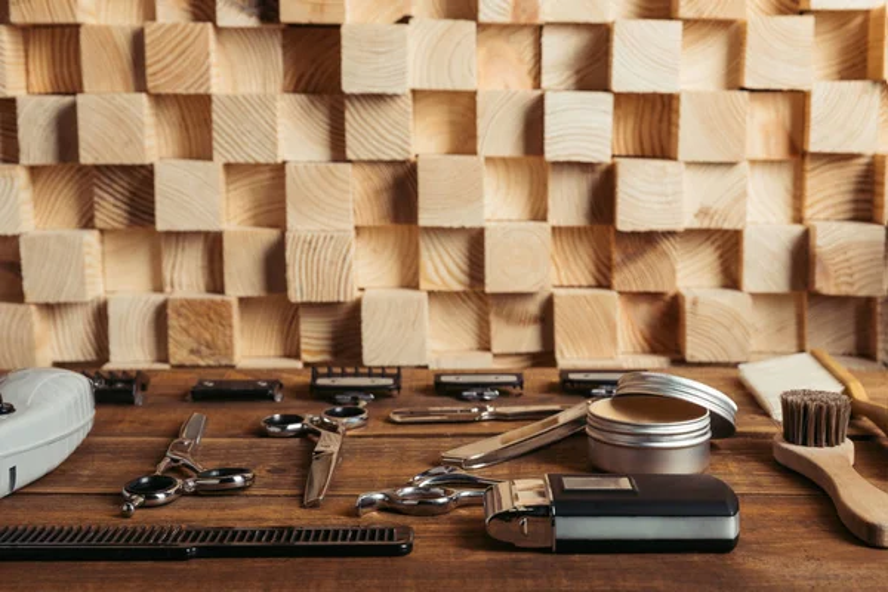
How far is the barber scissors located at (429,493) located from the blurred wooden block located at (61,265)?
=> around 0.46 meters
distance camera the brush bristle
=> around 0.82 meters
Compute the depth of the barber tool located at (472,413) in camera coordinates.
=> around 0.92 meters
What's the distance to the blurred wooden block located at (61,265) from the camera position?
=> around 1.14 meters
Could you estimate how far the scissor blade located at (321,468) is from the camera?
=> around 0.82 meters
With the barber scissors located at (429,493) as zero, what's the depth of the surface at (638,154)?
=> around 0.37 meters
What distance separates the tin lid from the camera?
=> around 0.84 meters
